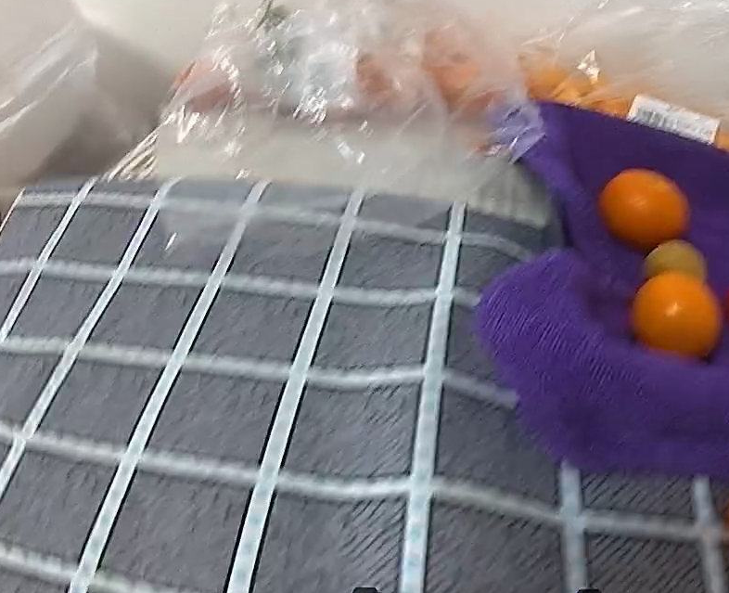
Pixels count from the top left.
Q: depth from camera for point <274, 503>
[A] 3 inches
[B] 2 inches
[C] 10 inches
[D] 6 inches
A: D
Q: how far apart point <0, 406> and point <274, 503>
[A] 8 inches
[B] 2 inches
[C] 4 inches
[D] 1 inch
A: C
Q: So how far away from us is point <0, 406> in this picture?
[A] 4 inches
[B] 7 inches
A: B
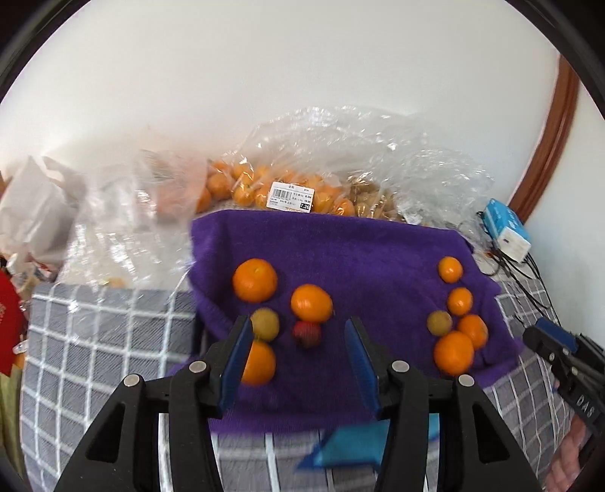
Q: depth from camera for point <377, 447>
[A] 9 inches
[B] 5 inches
A: B
Q: how far apart point <199, 134> and point <416, 312>
[A] 16 inches
[B] 11 inches
A: A
Q: So how far away from us is point <416, 312> in this picture?
[A] 16 inches
[B] 9 inches
A: B
